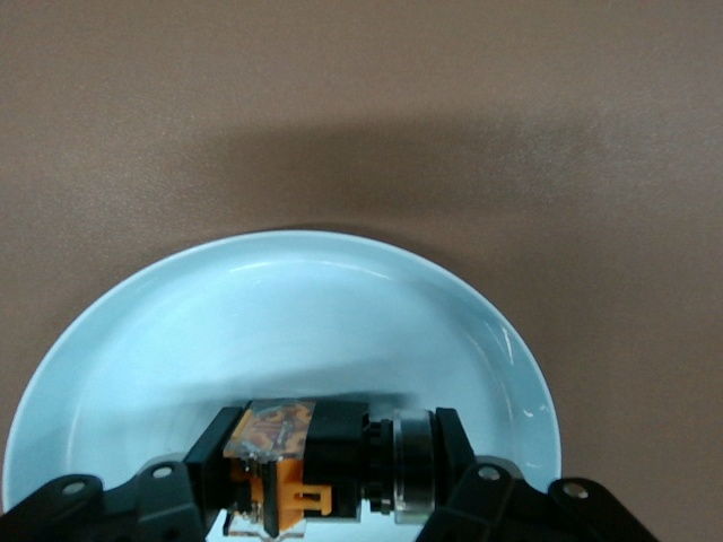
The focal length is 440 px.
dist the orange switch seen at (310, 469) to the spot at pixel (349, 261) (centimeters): 6.3
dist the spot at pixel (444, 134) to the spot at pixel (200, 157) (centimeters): 8.0
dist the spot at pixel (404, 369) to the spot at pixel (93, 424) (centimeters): 10.8
